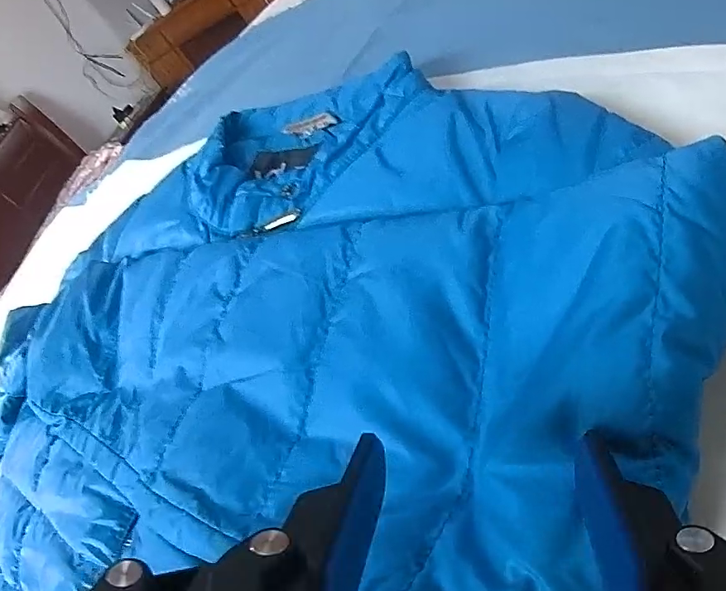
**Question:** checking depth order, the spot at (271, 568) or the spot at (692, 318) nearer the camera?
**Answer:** spot at (271, 568)

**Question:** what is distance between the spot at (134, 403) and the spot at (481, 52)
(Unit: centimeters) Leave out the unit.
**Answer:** 28.5

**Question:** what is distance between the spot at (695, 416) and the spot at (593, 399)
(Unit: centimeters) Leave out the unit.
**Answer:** 2.7

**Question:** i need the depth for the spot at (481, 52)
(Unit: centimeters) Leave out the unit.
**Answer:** 29.2

